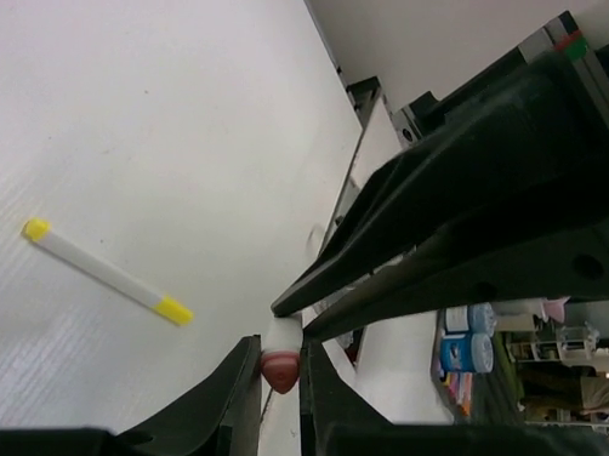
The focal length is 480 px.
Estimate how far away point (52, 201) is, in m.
0.266
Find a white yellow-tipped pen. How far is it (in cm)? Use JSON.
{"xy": [37, 229], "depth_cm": 25.4}
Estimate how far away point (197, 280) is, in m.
0.355
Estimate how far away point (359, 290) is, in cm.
18.0
